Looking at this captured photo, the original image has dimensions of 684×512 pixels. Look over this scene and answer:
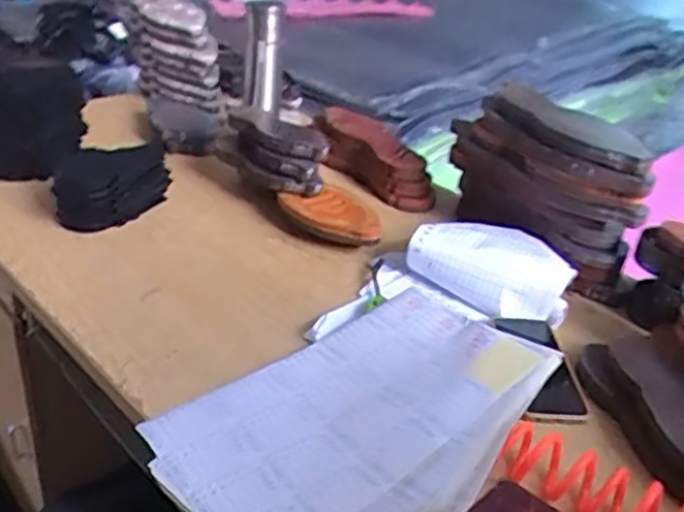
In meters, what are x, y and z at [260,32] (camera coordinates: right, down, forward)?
(-0.128, -0.352, 1.106)

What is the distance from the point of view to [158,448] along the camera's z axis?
24.48 inches

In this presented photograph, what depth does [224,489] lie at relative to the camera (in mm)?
589

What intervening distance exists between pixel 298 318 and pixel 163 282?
18.1 cm

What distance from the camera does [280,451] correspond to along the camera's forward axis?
2.027ft

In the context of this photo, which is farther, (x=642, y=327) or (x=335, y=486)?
(x=642, y=327)

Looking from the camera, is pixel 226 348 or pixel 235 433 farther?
pixel 226 348

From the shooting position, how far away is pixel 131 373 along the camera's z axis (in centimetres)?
71.6

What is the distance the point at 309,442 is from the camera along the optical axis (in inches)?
25.07

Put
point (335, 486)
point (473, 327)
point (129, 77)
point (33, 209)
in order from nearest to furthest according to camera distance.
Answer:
1. point (335, 486)
2. point (473, 327)
3. point (33, 209)
4. point (129, 77)

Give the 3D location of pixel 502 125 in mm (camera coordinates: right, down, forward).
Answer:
(221, -180, 966)

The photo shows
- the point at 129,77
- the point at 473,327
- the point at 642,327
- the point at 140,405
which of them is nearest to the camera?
the point at 140,405

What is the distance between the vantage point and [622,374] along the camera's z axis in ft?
2.467

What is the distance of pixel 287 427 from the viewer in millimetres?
653

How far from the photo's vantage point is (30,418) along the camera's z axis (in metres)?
1.099

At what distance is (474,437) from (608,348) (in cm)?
27.3

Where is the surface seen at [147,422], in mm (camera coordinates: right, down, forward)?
(-179, 154, 646)

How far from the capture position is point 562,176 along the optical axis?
0.913 metres

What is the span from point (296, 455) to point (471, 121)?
58.5 cm

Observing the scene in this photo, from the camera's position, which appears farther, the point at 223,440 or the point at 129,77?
the point at 129,77

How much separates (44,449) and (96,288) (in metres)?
0.397

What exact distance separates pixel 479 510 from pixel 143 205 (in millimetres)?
645

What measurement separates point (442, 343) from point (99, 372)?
0.356 m
